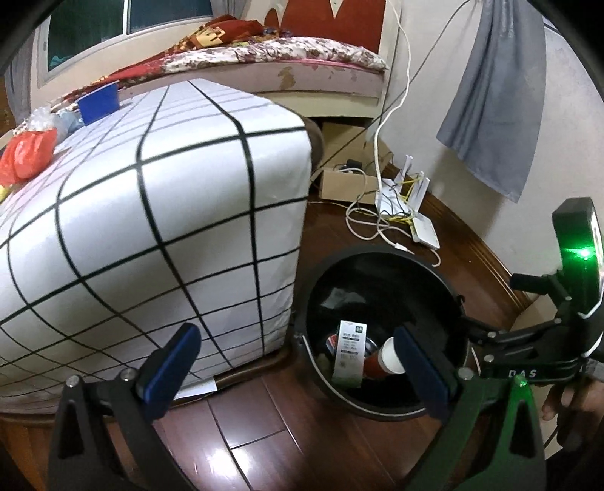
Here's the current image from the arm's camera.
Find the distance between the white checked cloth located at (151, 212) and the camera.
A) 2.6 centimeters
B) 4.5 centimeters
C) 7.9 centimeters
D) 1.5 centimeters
C)
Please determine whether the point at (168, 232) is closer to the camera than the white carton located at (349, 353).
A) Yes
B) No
A)
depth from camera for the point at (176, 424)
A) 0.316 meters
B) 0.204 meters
A)
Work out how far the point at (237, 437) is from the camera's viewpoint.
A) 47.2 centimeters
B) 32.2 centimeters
B)
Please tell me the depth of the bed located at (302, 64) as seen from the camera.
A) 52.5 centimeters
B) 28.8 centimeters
A)
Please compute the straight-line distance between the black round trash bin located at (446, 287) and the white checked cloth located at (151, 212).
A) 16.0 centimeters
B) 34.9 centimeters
B)
